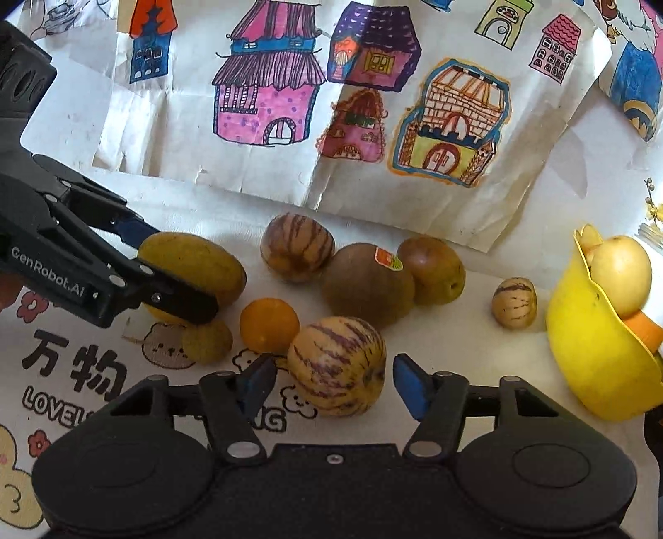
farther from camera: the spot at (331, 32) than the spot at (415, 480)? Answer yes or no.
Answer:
yes
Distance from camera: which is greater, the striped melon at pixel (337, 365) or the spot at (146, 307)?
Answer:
the spot at (146, 307)
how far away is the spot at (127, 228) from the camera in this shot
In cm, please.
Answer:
16.4 centimetres
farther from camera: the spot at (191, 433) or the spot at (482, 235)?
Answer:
the spot at (482, 235)
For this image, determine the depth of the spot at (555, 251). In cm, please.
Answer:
28.4 centimetres
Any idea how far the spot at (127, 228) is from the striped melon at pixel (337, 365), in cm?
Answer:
15.5 centimetres
